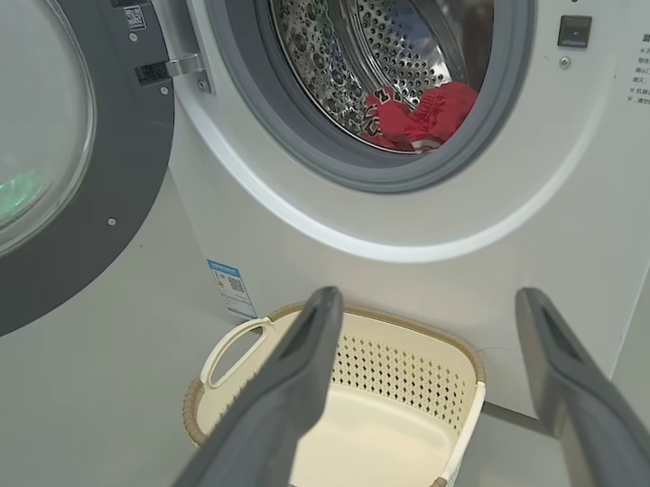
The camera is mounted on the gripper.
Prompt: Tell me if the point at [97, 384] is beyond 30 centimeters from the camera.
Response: yes

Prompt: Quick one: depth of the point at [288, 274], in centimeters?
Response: 60

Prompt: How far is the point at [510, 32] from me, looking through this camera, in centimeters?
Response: 31

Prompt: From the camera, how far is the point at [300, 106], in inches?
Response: 21

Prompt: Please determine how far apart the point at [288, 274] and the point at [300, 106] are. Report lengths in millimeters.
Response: 212

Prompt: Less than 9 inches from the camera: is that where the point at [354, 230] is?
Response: no

